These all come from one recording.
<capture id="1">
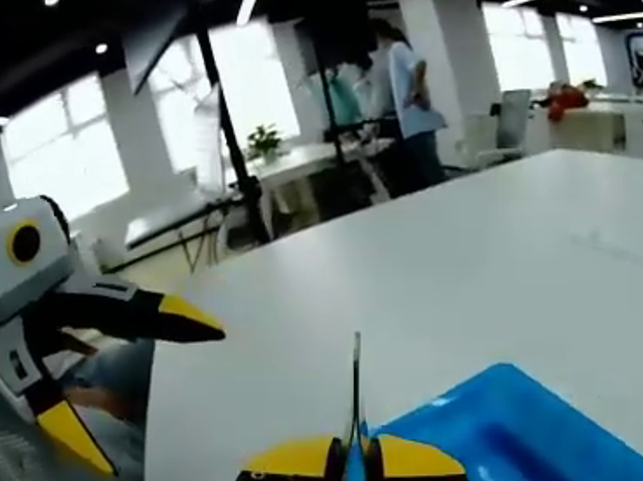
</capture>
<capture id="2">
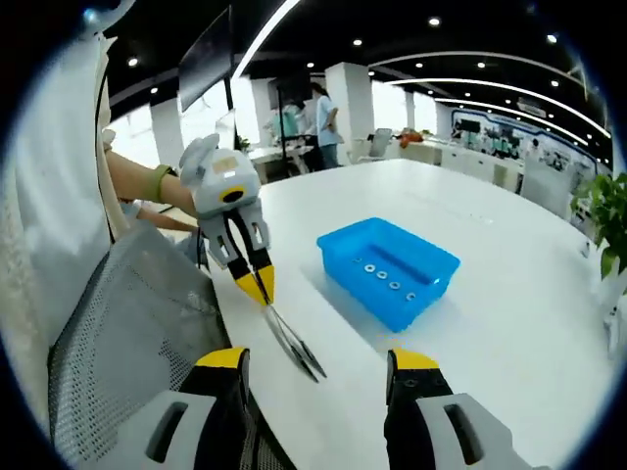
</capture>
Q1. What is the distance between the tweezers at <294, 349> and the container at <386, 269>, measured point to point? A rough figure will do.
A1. 175 mm

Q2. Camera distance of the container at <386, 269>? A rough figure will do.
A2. 295 mm

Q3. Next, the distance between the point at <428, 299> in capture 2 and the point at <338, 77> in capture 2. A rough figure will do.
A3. 4242 mm

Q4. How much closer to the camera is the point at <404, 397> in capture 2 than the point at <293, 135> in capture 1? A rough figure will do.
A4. 4194 mm

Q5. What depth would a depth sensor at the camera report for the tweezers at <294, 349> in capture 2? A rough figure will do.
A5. 205 mm

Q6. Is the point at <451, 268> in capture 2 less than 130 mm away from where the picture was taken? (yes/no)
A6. No

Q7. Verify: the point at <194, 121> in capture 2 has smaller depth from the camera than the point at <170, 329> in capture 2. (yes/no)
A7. No

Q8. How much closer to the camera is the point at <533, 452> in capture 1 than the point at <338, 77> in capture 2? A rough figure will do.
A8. 2687 mm

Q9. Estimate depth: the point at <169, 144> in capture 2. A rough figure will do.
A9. 2878 mm

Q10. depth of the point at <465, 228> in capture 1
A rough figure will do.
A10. 552 mm

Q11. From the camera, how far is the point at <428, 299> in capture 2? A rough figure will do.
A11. 199 mm

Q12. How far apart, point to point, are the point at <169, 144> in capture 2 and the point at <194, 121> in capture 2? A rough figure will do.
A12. 647 mm

